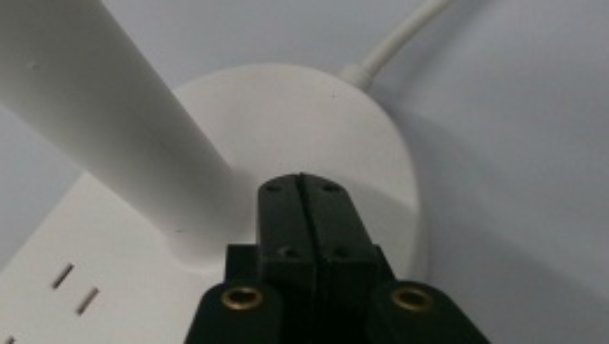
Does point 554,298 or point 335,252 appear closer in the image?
point 335,252

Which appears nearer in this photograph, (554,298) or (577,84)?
(554,298)

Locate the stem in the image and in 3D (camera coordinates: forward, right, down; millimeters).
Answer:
(19, 52), at (63, -38, -16)

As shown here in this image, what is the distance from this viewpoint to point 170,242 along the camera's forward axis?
4.77 inches

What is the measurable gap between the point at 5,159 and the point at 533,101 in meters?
0.204

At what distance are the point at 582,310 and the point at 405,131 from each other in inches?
2.64

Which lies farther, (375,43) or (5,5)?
(375,43)

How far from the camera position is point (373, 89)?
6.83 inches

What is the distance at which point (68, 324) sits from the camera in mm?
123

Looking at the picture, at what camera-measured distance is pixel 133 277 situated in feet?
0.409

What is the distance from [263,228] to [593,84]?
0.383 ft

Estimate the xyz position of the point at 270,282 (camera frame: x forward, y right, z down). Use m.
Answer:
(0.073, -0.005, 0.016)

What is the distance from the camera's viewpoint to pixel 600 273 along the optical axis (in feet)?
0.418

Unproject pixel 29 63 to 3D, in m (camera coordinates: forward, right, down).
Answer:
(0.065, -0.038, -0.015)

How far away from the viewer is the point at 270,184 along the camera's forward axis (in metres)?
0.097

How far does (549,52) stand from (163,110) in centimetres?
12.4

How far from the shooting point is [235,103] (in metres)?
0.144

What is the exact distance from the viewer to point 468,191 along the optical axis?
5.74 inches
